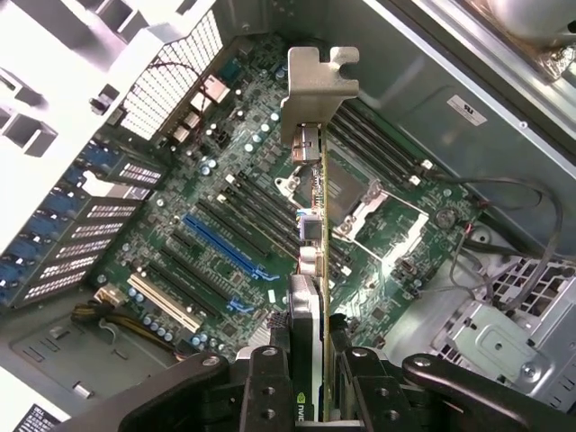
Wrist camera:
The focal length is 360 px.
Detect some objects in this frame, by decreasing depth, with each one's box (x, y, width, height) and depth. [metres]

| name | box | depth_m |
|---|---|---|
| black RAM module slot | [338, 104, 80, 66] | 0.370 |
| black RAM module slot | [332, 113, 78, 66] | 0.367 |
| black RAM module slot | [328, 118, 76, 66] | 0.367 |
| black RAM module slot | [238, 171, 58, 49] | 0.367 |
| green computer motherboard | [93, 36, 386, 322] | 0.365 |
| black RAM module slot | [159, 247, 73, 55] | 0.363 |
| black RAM module slot | [147, 263, 74, 55] | 0.360 |
| black RAM module slot | [196, 200, 72, 58] | 0.359 |
| blue PCIe slot | [183, 214, 97, 67] | 0.356 |
| beige PCI slot | [128, 274, 74, 59] | 0.354 |

